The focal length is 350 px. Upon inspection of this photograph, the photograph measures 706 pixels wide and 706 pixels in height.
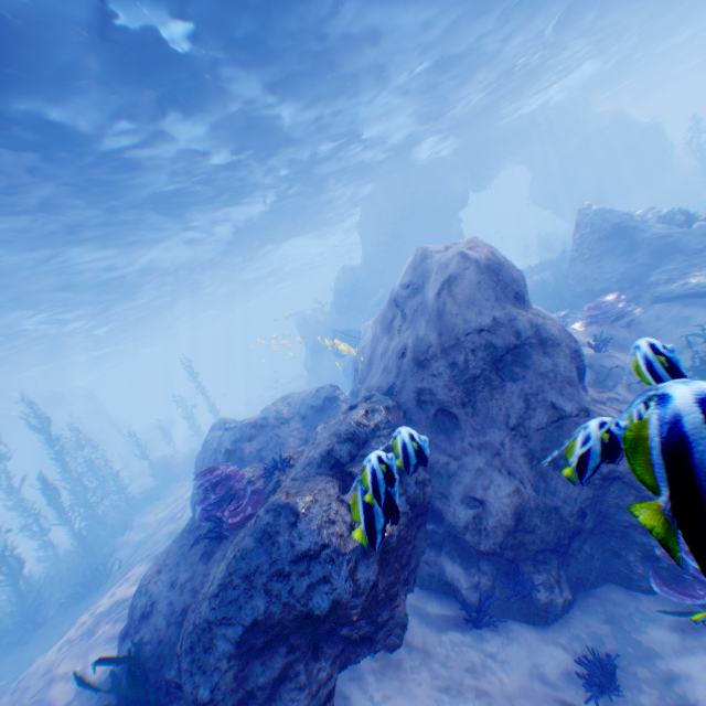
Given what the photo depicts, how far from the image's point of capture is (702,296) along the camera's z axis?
10039 millimetres

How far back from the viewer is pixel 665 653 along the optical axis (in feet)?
14.8

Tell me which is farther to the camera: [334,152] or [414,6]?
[334,152]

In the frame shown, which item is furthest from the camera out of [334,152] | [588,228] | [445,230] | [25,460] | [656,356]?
[25,460]

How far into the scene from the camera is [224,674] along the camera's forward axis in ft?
12.1

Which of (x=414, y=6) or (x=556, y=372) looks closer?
(x=556, y=372)

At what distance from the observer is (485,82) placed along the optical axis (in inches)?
747

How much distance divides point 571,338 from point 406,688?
588 centimetres

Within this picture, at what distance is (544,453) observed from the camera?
5.42 meters

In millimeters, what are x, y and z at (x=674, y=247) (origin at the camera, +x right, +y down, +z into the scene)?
(10903, -3572, 11969)

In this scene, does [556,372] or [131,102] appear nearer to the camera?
[556,372]

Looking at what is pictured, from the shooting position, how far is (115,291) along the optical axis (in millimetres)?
23047

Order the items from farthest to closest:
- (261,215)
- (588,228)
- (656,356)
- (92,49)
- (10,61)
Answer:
(261,215)
(588,228)
(92,49)
(10,61)
(656,356)

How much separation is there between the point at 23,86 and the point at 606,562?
48.3ft

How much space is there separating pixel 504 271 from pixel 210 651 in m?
7.05

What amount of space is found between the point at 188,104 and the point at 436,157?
22.7 m

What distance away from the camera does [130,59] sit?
328 inches

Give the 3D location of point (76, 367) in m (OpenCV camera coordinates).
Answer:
(-32.66, 1.76, 41.72)

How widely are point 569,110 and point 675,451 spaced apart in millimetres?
39648

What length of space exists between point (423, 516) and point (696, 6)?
3771cm

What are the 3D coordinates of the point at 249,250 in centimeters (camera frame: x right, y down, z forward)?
(-840, -832, 2877)

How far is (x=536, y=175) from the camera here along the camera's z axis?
3462 cm

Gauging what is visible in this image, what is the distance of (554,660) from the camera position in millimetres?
4855
